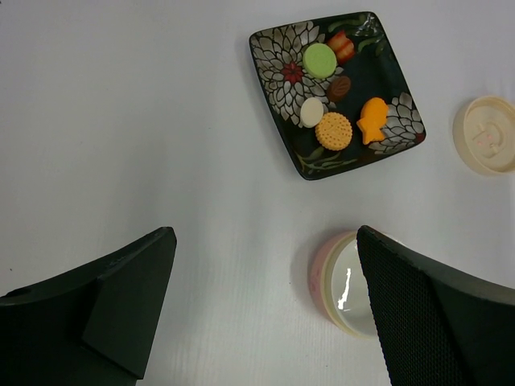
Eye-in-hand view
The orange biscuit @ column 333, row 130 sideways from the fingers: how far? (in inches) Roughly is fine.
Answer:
Looks like 3 in right.
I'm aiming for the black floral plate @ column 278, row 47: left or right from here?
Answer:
From what I can see, right.
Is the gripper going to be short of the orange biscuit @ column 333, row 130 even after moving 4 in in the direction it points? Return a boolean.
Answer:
true
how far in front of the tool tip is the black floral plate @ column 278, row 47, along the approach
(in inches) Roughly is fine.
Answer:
12 in or so.
